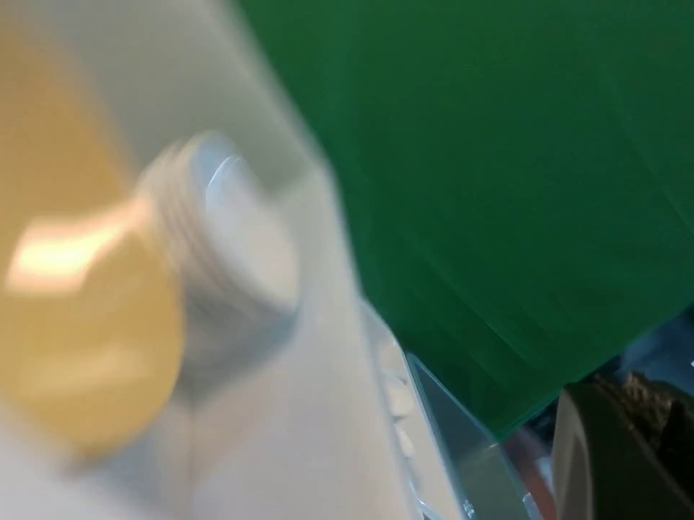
Input: What's the range from the camera to the spot at (523, 283)?
Output: approximately 773 mm
Input: Roughly how much farther back than the spot at (22, 221) is the spot at (681, 169)?
Output: approximately 344 mm
Input: Work out which of the spot at (648, 141) and the spot at (301, 411) is closer to the camera.
Output: the spot at (301, 411)
Input: What is the Euclidean distance between the spot at (22, 221) and the spot at (434, 208)?
Output: approximately 457 mm
Input: In the actual world, the spot at (523, 283) is how far from the spot at (577, 237)?
Output: approximately 83 mm
Input: What's the camera depth reading for the spot at (434, 208)?
Output: approximately 717 mm
Input: Estimate how far from the lens the spot at (577, 237) is.
Output: approximately 738 mm
Input: Find the distance between the spot at (648, 141) and the spot at (681, 169).
Output: approximately 54 mm
